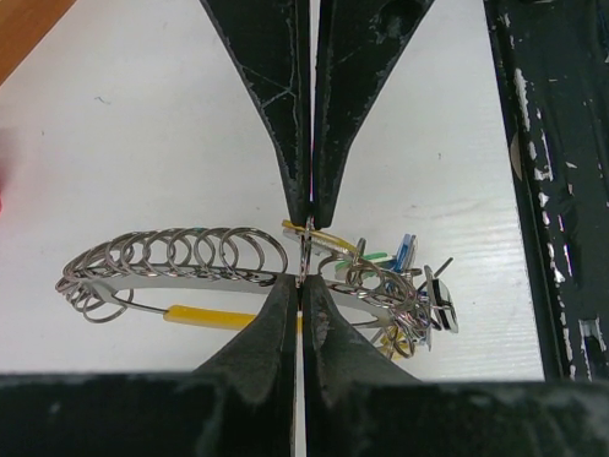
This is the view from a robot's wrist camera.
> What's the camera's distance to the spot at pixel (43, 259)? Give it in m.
Estimated at 0.364 m.
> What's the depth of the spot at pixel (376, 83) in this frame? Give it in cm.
Somewhere near 9.5 cm.
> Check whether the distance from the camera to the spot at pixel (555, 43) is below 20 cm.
Nope.
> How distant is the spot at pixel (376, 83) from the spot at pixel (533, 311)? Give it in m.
0.239 m
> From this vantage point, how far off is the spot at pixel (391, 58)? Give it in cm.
Maybe 8.9 cm.
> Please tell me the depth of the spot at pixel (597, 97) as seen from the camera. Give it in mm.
That's 306 mm.
